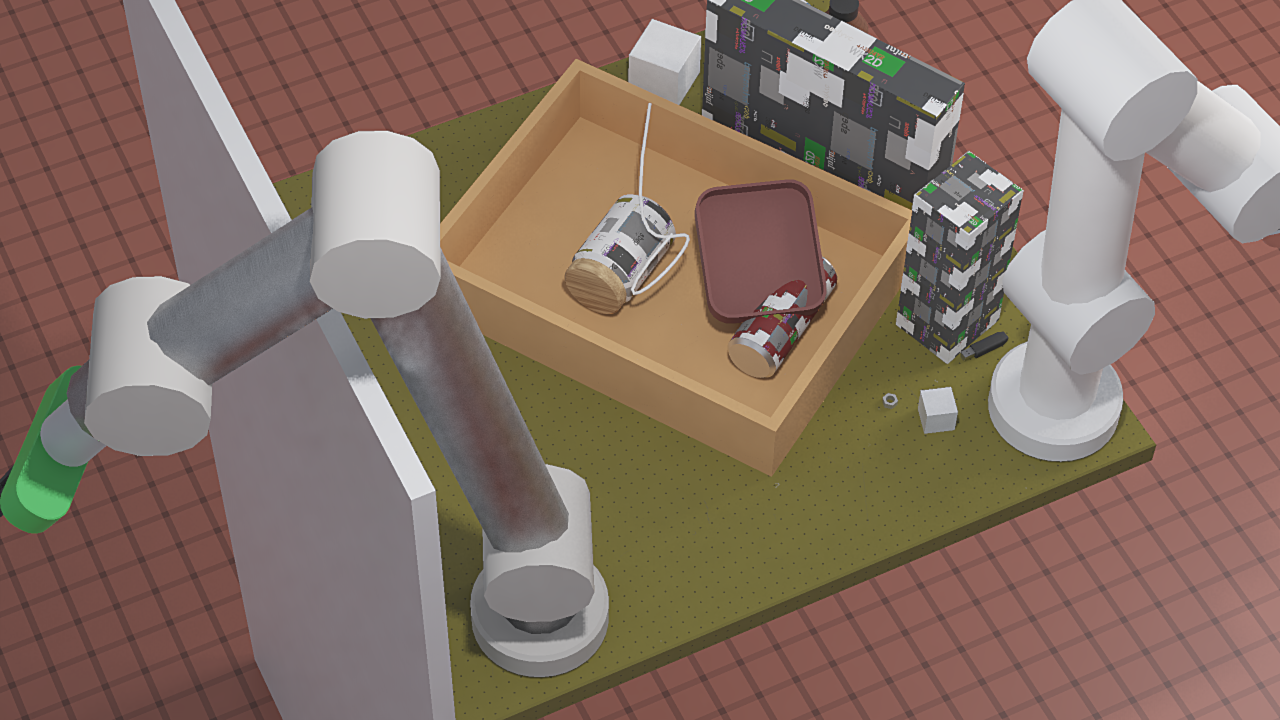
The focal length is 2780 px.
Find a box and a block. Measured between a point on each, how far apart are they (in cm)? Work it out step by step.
Box: at (829, 95), depth ≈ 272.1 cm
Block: at (665, 61), depth ≈ 286.8 cm
Gap across the image ≈ 16.6 cm
Depth gap = 286.8 - 272.1 = 14.7 cm
Straight-line distance = sqrt(gap across the image^2 + depth gap^2) = sqrt(16.6^2 + 14.7^2) = 22.2 cm
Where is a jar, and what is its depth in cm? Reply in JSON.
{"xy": [618, 254], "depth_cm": 270.0}
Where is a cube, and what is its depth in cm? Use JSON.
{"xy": [937, 410], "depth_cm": 264.4}
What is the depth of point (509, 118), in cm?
289.4
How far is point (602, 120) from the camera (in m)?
2.876
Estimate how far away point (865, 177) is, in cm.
277.7
